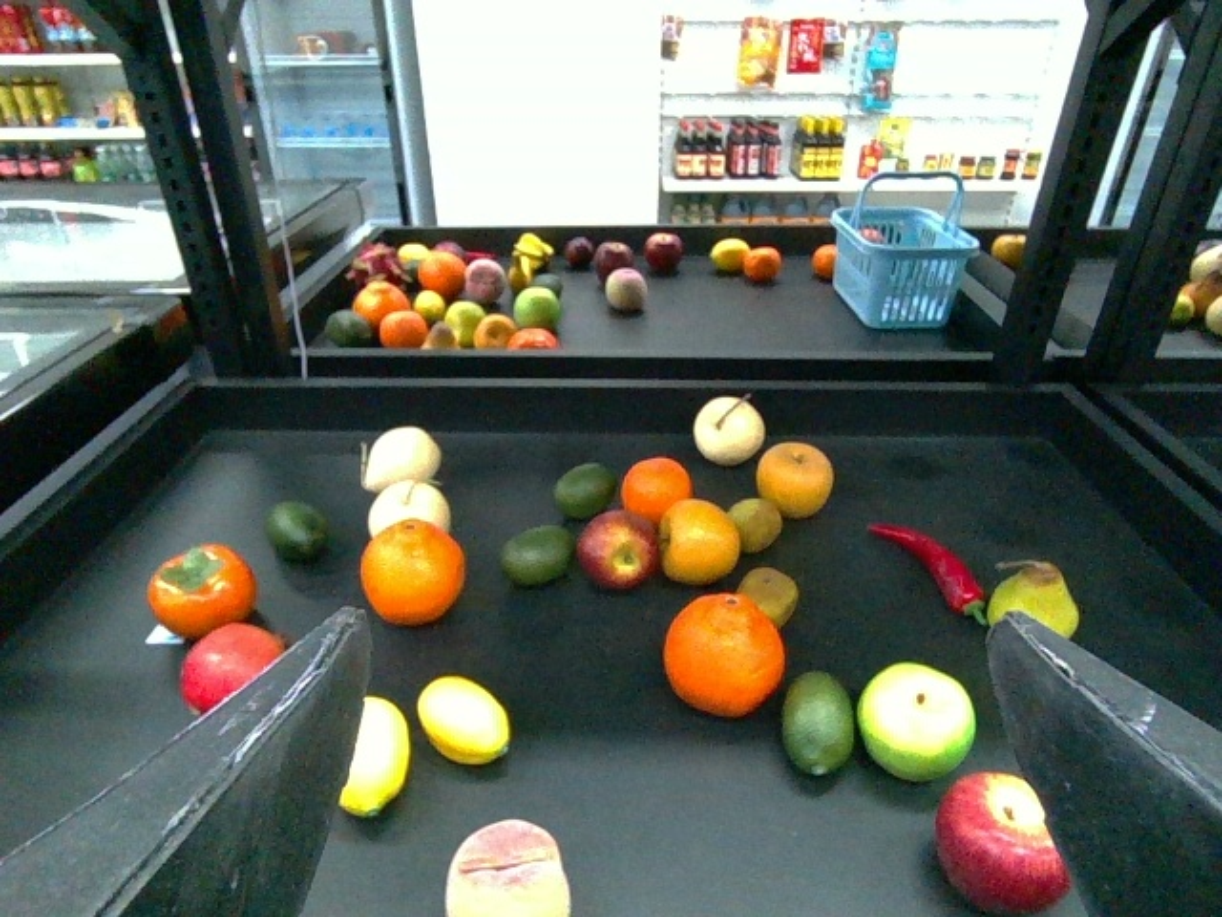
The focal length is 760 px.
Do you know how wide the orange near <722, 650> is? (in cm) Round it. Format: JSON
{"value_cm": 9}

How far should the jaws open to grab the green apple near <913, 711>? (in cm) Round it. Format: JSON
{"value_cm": 8}

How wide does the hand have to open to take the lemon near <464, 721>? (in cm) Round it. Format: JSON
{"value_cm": 8}

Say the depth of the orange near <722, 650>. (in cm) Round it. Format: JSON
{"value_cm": 59}

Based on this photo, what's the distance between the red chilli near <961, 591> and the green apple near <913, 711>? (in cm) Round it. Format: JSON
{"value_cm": 21}

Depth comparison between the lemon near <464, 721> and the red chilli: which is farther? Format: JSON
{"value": "red chilli"}

